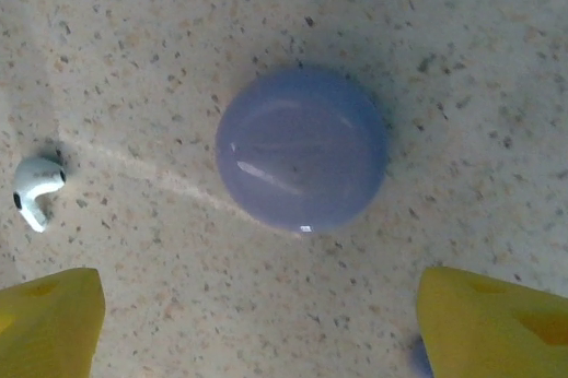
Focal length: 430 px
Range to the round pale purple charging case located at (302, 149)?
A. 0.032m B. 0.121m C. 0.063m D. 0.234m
B. 0.121m
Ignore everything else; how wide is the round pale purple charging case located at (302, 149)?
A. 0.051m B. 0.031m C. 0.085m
A. 0.051m
